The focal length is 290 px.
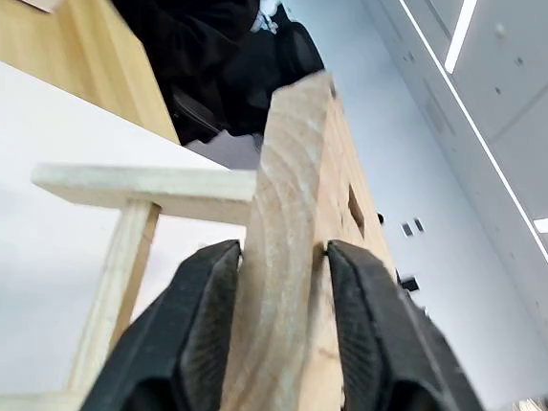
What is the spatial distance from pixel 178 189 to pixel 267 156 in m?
0.05

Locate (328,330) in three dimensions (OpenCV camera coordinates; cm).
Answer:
(1.9, 4.2, 9.6)

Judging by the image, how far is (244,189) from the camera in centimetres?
12.7

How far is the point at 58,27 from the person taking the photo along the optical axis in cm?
42.9

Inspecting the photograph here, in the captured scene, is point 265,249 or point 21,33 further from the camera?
point 21,33

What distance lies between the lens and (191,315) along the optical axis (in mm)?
61

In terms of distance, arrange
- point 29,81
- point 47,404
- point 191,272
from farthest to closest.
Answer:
point 29,81, point 47,404, point 191,272

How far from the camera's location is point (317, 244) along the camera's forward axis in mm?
94

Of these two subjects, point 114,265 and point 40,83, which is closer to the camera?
point 114,265

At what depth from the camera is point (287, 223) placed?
9.8 centimetres

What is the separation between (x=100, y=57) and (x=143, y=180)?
1.534 feet

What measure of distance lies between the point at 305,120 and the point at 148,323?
95 millimetres

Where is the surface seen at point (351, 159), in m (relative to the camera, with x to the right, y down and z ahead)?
(0.039, -0.023, 0.146)

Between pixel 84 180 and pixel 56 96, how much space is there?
290 mm

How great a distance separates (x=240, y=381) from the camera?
0.262 ft

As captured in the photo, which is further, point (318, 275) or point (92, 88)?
point (92, 88)

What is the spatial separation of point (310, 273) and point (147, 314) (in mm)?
46

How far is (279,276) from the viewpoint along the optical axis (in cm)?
8.9

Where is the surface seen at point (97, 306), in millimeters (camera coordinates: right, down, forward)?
(-83, 47, 135)

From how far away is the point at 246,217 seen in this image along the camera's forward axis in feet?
0.45

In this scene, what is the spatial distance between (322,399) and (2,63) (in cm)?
43.7

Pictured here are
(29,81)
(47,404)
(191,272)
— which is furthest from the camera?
(29,81)

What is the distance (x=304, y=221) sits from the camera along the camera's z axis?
3.79 inches
